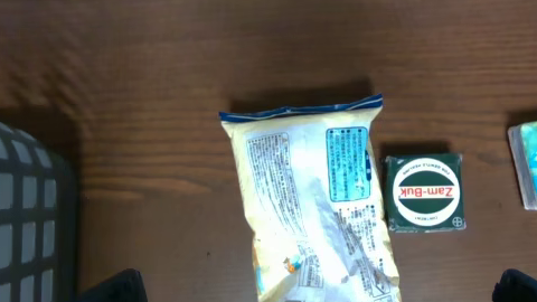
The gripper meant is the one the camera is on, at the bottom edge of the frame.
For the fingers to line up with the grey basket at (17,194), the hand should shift 19.6 centimeters left.
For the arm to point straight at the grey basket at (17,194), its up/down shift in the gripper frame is 5.0 centimeters down.
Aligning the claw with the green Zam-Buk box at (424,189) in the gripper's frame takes 8.8 centimeters right and 7.9 centimeters down.
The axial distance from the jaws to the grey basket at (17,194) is 13.1 centimeters.
